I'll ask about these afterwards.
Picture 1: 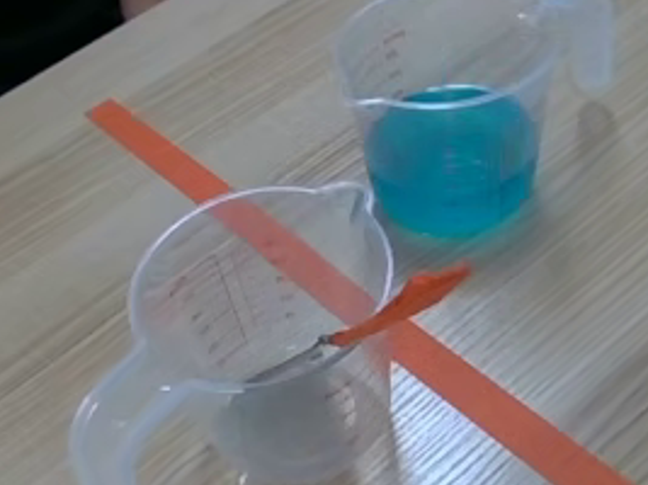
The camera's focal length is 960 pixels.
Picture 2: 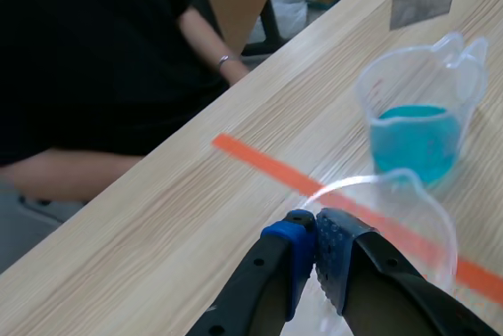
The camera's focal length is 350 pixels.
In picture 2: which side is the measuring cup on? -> Right.
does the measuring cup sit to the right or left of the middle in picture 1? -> Left.
